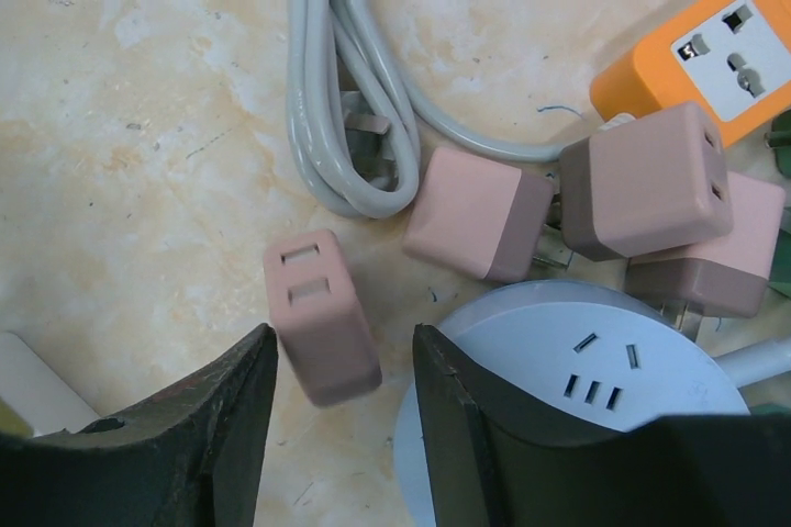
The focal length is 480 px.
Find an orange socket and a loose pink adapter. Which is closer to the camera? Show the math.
Orange socket: pixel (713, 54), depth ≈ 16.3 cm
Loose pink adapter: pixel (320, 320), depth ≈ 13.6 cm
Comparison: 13.6 < 16.3
Closer to the camera: loose pink adapter
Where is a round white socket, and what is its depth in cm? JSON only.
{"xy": [598, 361], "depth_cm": 13.8}
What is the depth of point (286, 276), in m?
0.144
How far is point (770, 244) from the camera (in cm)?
15.0
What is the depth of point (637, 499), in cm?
3.9
